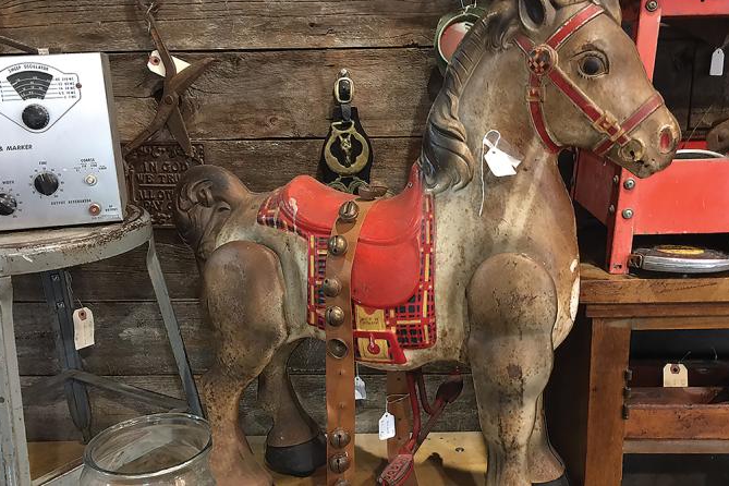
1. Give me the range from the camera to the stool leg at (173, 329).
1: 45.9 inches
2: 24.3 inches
1
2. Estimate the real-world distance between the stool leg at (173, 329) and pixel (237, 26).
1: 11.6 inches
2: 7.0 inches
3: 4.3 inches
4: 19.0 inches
4
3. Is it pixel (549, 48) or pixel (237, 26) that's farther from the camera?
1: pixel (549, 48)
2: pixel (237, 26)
2
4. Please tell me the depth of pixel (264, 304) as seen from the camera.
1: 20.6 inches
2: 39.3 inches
2
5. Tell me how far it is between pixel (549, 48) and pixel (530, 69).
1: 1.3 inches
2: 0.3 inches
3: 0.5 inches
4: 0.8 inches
1
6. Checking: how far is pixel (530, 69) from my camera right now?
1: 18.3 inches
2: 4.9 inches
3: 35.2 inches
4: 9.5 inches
3
